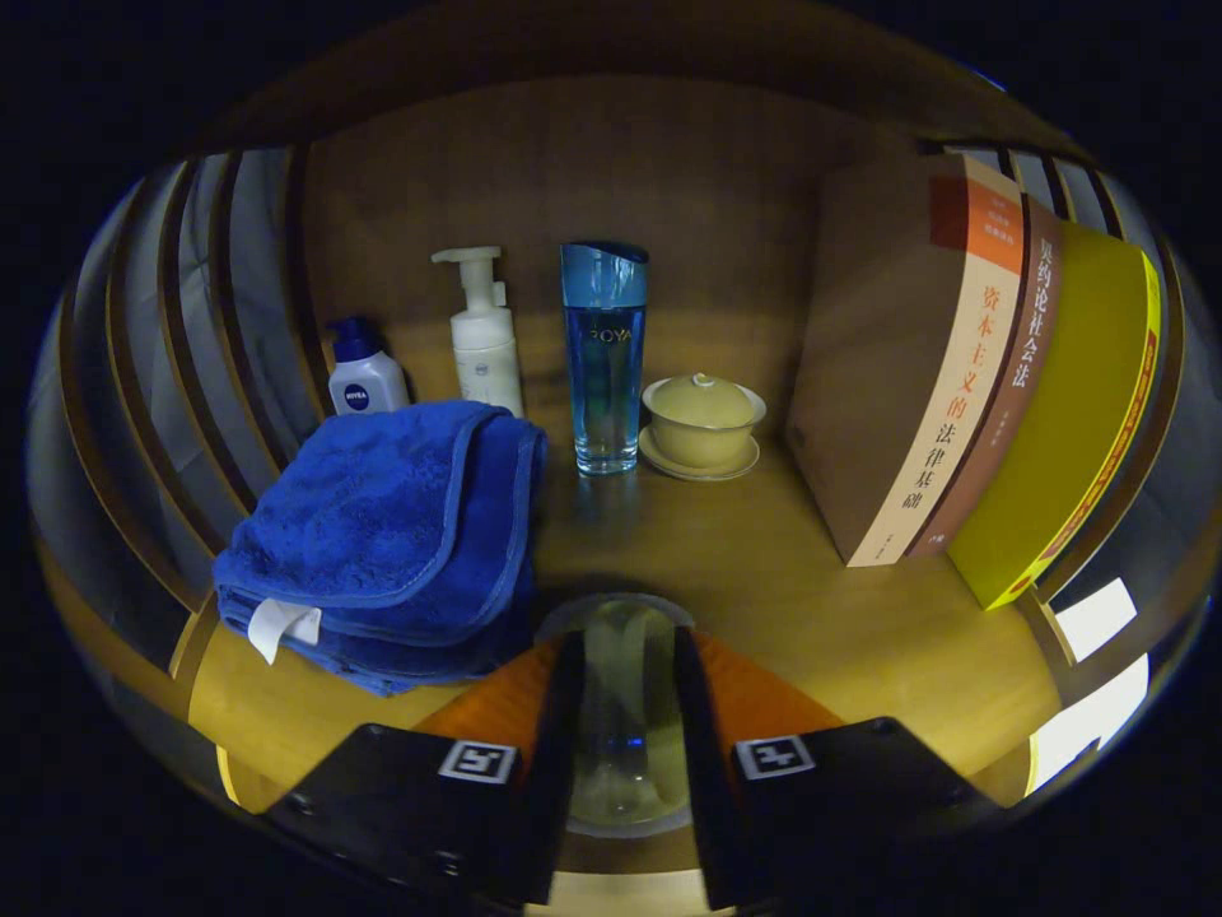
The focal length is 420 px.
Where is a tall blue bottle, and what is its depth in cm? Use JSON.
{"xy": [603, 357], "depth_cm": 25.8}
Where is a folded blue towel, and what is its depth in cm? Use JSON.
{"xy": [388, 541], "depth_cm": 15.7}
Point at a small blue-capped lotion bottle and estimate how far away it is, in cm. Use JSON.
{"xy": [364, 369], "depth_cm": 27.1}
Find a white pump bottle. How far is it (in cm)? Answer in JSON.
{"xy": [484, 338], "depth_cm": 27.1}
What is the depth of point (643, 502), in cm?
29.2
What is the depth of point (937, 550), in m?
0.229
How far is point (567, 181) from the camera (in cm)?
22.6
